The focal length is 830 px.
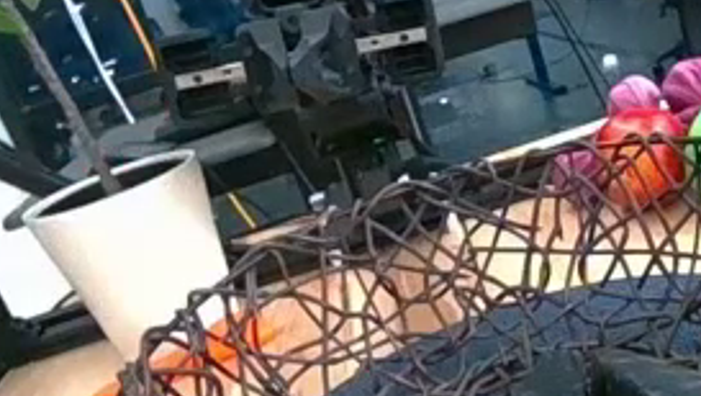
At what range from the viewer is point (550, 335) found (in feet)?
1.571

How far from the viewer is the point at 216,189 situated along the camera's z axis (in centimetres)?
117.0

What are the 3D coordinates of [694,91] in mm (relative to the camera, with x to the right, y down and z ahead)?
(254, -80, 586)

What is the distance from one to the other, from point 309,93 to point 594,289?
0.233 metres

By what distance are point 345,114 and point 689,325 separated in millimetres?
390

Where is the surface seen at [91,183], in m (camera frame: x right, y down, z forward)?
(-0.203, -0.010, 0.720)

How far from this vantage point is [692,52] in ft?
9.033

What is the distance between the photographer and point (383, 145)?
0.762 m

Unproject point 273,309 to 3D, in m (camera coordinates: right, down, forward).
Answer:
(-0.059, 0.092, 0.700)

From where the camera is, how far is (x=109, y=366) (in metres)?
0.720

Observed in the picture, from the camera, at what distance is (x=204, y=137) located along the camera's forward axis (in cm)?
123.4

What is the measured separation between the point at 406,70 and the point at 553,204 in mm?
186

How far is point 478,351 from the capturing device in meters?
0.498

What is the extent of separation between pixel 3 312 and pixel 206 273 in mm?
227

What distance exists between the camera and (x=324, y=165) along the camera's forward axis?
76.9 cm

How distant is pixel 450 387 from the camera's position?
465 millimetres
